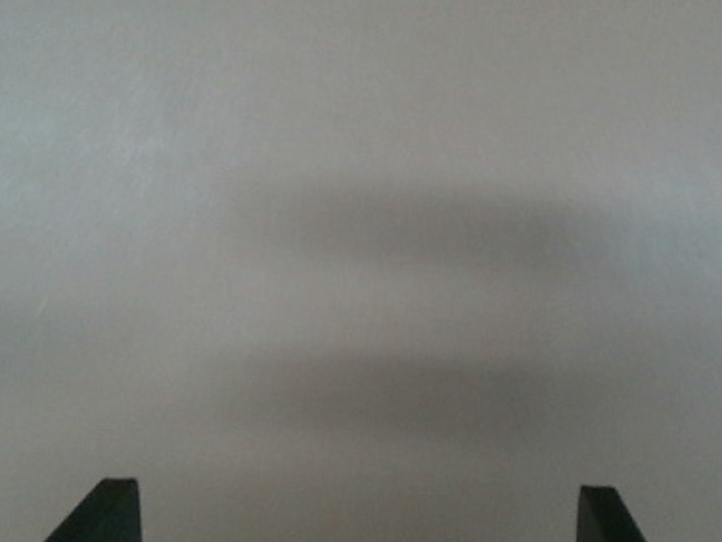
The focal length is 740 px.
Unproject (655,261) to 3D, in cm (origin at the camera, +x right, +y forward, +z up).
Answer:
(14.6, 35.9, 0.5)

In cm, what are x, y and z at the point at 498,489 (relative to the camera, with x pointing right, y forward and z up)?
(6.8, 36.2, -10.6)

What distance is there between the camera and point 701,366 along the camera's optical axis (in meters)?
0.367

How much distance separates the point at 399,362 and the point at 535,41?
165 mm

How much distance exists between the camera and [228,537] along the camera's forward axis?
13.86 inches

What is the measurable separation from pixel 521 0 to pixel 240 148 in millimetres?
148

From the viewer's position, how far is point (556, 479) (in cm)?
36.5

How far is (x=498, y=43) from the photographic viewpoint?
0.341 metres

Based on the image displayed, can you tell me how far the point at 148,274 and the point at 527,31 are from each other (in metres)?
0.207

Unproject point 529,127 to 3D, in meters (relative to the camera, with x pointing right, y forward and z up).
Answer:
(0.080, 0.346, 0.068)

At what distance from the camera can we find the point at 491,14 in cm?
33.9

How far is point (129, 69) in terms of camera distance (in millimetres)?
327

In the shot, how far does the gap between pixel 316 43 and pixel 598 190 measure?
5.92 inches

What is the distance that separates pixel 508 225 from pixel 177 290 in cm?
15.6

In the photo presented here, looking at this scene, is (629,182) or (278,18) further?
(629,182)

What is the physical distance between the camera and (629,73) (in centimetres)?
34.8

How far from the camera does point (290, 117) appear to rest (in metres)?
0.335

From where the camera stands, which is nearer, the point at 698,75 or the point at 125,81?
the point at 125,81

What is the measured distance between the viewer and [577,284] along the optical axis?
356mm

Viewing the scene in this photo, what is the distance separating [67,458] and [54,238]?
99 mm
